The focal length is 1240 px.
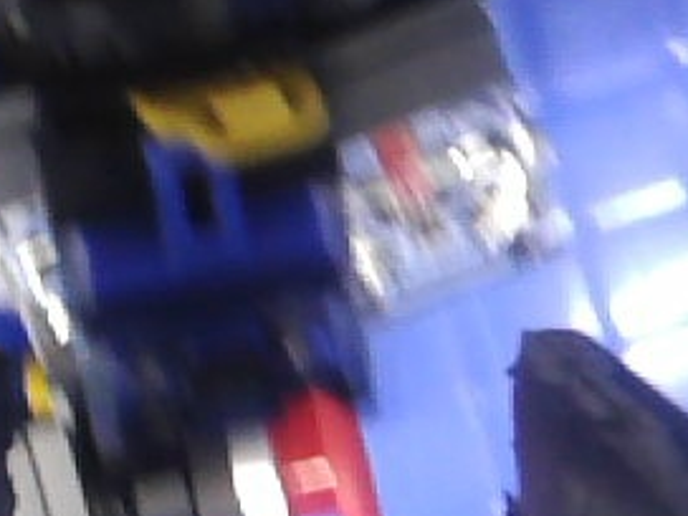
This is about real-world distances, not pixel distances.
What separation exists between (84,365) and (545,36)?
9.1 cm

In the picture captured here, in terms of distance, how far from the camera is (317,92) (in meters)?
0.144

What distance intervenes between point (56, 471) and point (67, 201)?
45 mm

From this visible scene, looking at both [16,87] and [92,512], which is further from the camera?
[92,512]

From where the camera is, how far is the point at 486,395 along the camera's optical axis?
21.6 centimetres

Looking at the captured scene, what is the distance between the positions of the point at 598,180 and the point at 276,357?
75 mm

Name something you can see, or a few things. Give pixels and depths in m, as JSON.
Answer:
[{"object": "small red button", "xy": [287, 474], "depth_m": 0.160}]

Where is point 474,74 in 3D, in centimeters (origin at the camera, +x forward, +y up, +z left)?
(15.0, 2.2, -1.6)

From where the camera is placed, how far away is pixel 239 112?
0.137 meters

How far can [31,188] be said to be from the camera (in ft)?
0.489

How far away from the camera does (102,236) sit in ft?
0.448

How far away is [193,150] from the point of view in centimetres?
13.7

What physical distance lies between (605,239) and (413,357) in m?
0.037

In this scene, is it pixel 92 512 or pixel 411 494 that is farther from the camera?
pixel 411 494

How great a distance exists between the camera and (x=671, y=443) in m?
0.096

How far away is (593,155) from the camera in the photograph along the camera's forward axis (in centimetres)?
20.4

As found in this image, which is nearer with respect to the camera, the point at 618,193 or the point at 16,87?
the point at 16,87

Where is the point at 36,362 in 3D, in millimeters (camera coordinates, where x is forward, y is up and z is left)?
(159, -13, 39)
